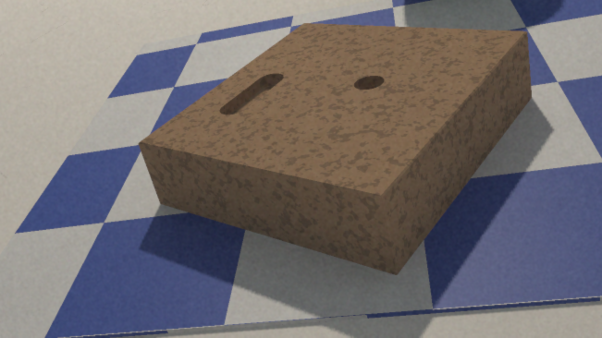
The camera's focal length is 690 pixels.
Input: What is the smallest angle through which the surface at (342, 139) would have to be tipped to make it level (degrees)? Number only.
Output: 0
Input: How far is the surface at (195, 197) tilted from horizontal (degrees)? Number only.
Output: 90
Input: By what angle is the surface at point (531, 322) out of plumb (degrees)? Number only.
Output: 90
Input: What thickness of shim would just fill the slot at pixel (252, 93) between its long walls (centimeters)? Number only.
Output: 1
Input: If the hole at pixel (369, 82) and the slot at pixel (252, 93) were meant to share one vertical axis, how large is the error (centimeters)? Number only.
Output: 5
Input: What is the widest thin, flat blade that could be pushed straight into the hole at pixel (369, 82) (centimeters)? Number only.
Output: 1
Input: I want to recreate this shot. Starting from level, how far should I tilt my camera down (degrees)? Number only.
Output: 32
